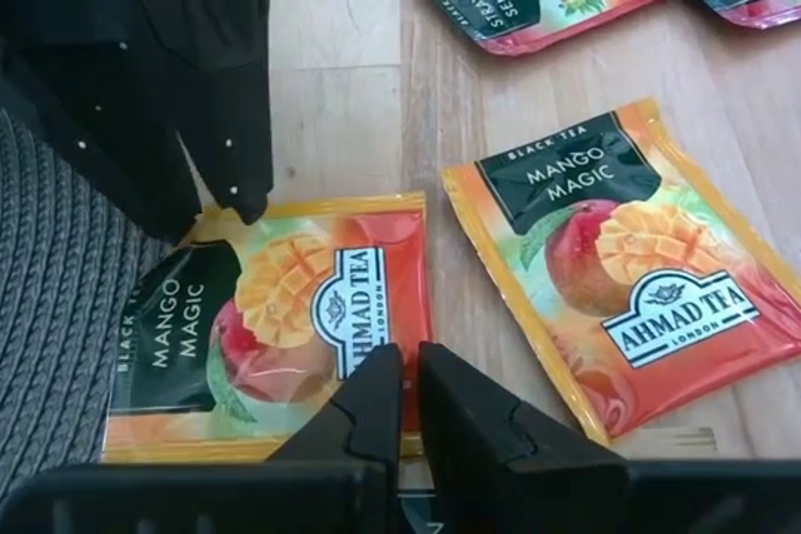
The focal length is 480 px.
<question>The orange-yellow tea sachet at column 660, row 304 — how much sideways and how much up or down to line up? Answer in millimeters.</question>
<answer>61 millimeters to the right and 9 millimeters up.</answer>
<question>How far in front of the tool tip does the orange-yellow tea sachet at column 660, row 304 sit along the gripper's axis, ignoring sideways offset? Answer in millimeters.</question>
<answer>About 7 millimeters.</answer>
